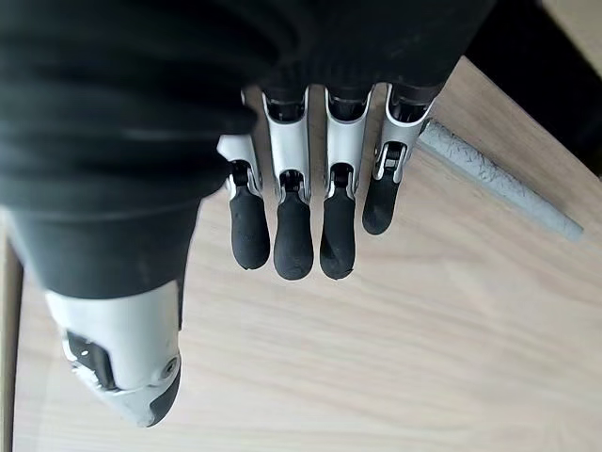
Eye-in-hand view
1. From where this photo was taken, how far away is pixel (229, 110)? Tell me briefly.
The estimated depth of pixel (229, 110) from the camera is 56 mm.
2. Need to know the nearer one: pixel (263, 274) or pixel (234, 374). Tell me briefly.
Between pixel (263, 274) and pixel (234, 374), the lens is nearest to pixel (263, 274).
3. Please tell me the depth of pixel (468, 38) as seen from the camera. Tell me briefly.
In this image, the depth of pixel (468, 38) is roughly 67 mm.
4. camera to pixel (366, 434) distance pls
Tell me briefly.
From the viewpoint of this photo, pixel (366, 434) is 241 mm away.
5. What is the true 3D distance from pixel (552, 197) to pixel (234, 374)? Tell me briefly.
The 3D distance between pixel (552, 197) and pixel (234, 374) comes to 212 mm.
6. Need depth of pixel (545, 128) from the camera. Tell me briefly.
In this image, the depth of pixel (545, 128) is roughly 143 mm.
